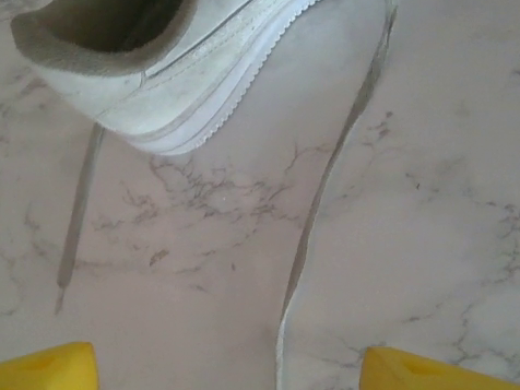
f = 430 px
1. Figure out the three-component gripper-frame offset to the white sneaker. A rough figure will do. Reply in plain English.
The move is 1 in to the left, 2 in up and 5 in forward.
